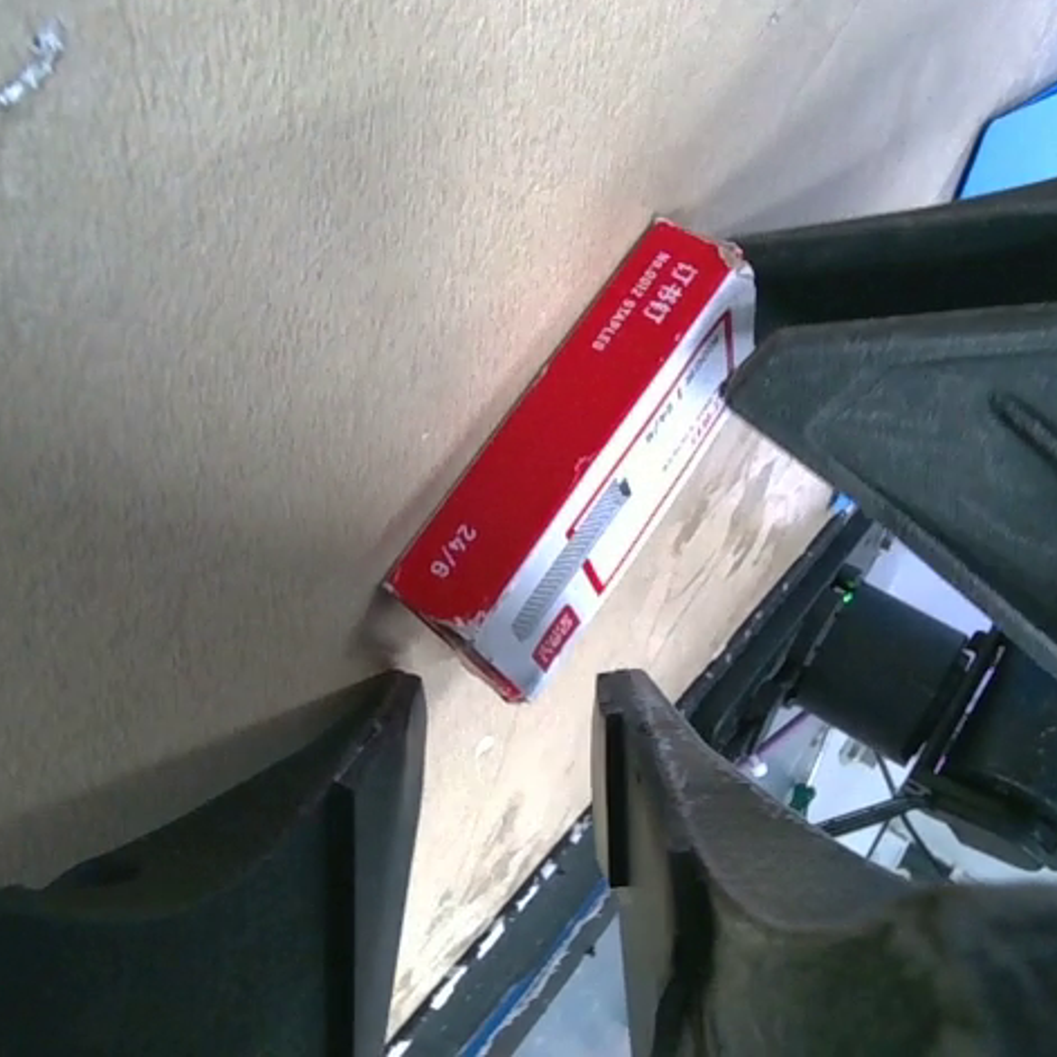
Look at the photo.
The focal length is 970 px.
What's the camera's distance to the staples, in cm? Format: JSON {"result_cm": 13.4}
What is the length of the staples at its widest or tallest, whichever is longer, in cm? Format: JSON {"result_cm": 7.0}
